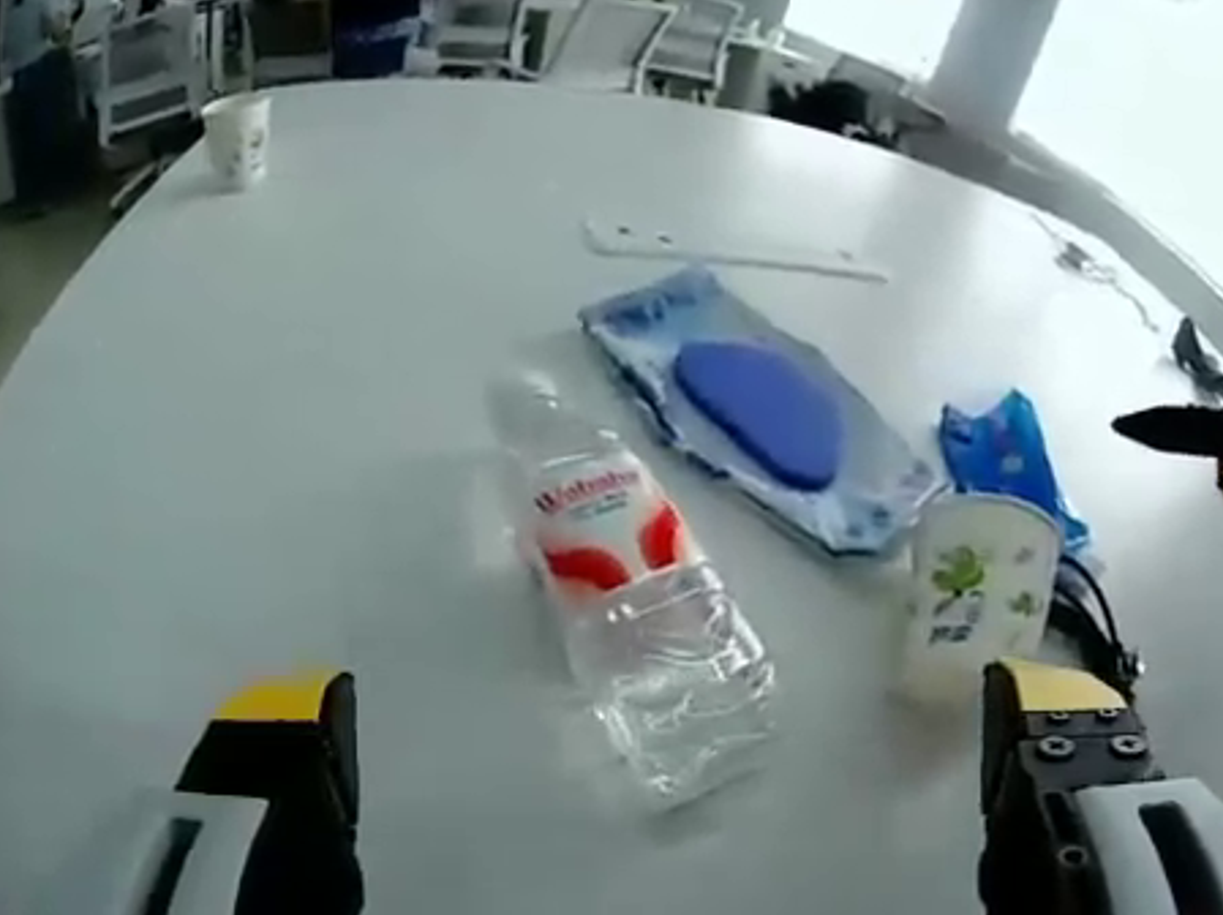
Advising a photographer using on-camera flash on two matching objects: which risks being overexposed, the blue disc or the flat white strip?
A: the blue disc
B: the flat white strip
A
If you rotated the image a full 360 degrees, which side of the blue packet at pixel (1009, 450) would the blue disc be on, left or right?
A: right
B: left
B
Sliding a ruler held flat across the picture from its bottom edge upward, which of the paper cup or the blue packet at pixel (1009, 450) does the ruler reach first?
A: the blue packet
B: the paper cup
A
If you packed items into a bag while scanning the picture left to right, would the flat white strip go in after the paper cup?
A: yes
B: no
A
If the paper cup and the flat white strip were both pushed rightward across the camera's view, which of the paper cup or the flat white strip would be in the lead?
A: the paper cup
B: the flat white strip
B
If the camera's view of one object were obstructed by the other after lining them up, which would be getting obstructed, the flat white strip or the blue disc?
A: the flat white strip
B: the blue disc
A
